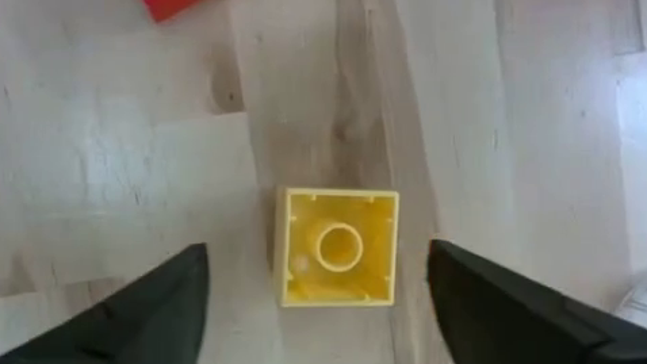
**Question:** how far past the point at (265, 263) is the point at (569, 180), depth-wise
**Answer:** 2.6 cm

**Question:** For this image, determine the depth of the small yellow brick @ (337, 245).
**Answer:** 12.9 cm

**Question:** what is distance between the small yellow brick @ (337, 245) and the point at (613, 85)
**Answer:** 12.2 cm

**Question:** Estimate how far from the lens the point at (613, 85) is.
**Answer:** 17.1 cm

**Question:** How far is the point at (596, 291) from me, looking through this camera?
**Answer:** 17.3 cm

**Question:** What is the distance between the point at (569, 180) and the point at (456, 108), measured point to point?
**Answer:** 5.1 cm

